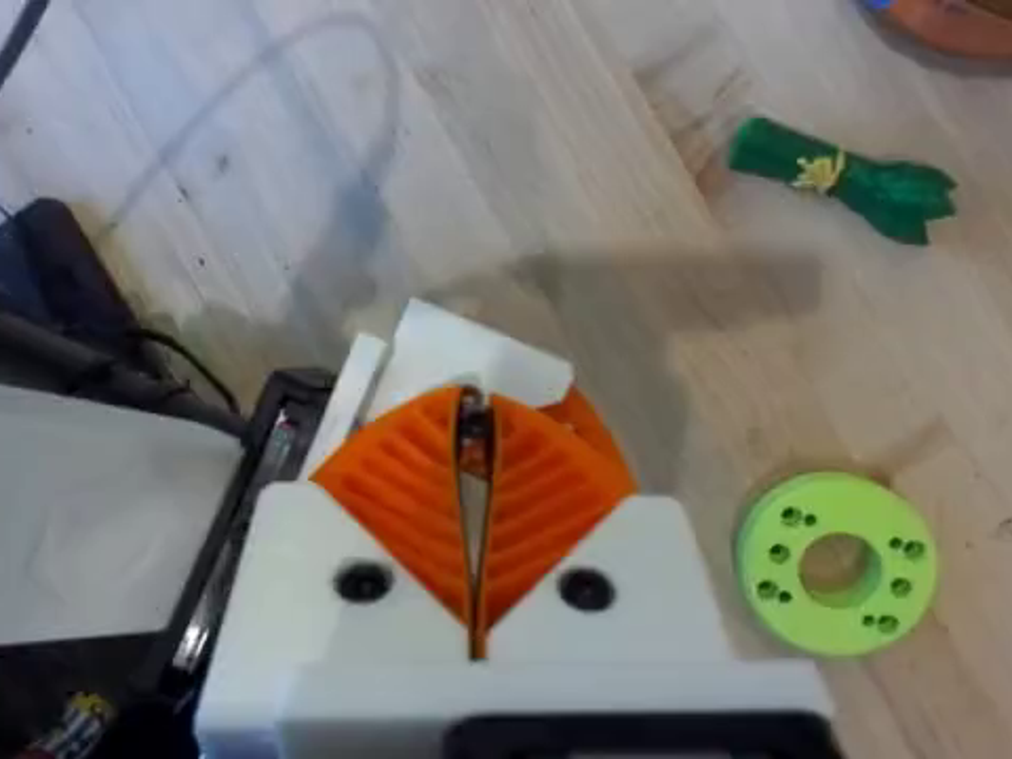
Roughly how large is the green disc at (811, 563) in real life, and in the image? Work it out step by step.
True size ≈ 9.1 cm
Endpoints: (736, 563), (935, 563)
Size in pixels = 935 - 736 = 199 px
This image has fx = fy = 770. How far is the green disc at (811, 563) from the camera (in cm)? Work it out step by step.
Distance = focal length * true size / size in pixels = 770 * 9.1 / 199 = 35.2 cm
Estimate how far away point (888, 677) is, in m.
0.39
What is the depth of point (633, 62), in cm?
36.9
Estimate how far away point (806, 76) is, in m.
0.36
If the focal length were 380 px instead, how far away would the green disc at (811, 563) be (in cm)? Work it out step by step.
Distance = focal length * true size / size in pixels = 380 * 9.1 / 199 = 17.4 cm
